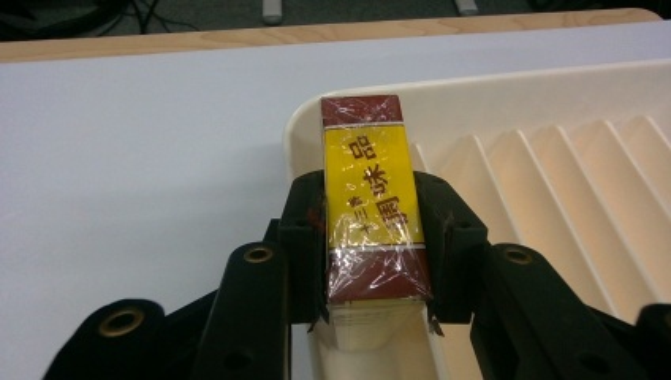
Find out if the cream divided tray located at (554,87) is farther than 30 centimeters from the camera no
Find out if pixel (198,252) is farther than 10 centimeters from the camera yes
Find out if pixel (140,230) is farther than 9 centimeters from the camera yes
